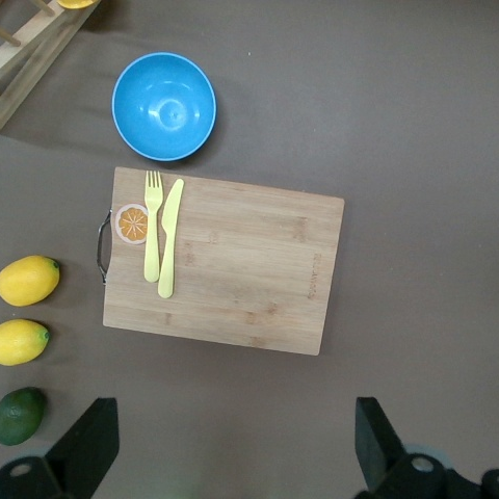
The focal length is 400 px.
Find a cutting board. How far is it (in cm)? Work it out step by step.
Location: (230, 261)
Opposite edges: (100, 244), (332, 277)
Span in the image = √((332 − 100)² + (277 − 244)²) = 234 px
Actual span ≈ 34.4 cm
Distance = focal length × actual span ÷ span in the image = 400 × 34.4 ÷ 234 = 58.8 cm
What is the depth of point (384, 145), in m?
0.57
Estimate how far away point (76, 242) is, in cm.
59.5
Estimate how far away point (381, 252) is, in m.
0.59
